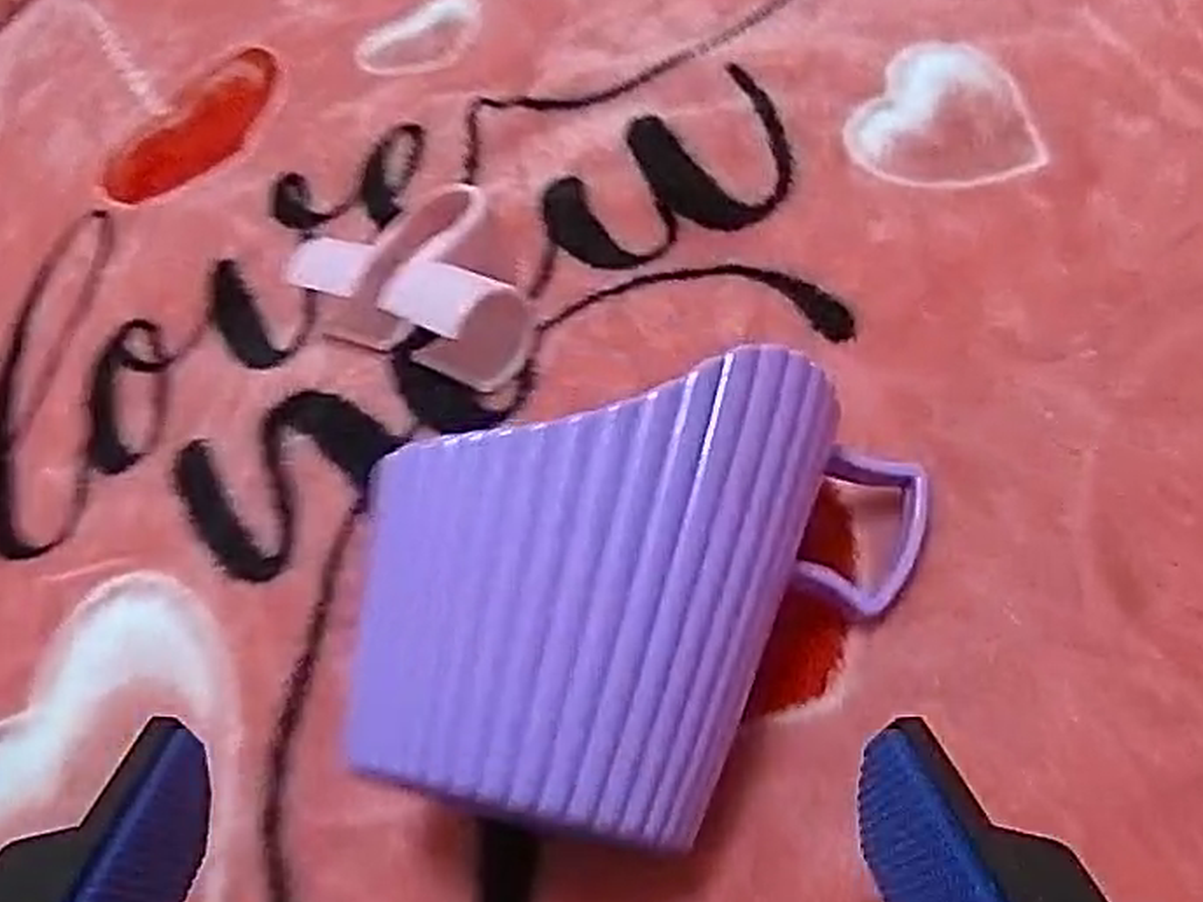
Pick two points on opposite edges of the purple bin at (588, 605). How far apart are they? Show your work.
True size ≈ 6.2 cm
Edge pixels: (591, 840), (670, 382)
Apparent size = √((670 - 591)² + (840 - 382)²) = 465 px
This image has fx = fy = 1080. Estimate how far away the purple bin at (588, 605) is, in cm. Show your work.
Depth = focal length · true size / apparent size = 1080 · 6.2 / 465 = 14.4 cm
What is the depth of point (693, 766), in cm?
14.1
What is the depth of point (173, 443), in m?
0.284
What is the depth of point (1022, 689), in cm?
15.2
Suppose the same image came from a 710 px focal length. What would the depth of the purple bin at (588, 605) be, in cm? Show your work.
Depth = focal length · true size / apparent size = 710 · 6.2 / 465 = 9.5 cm
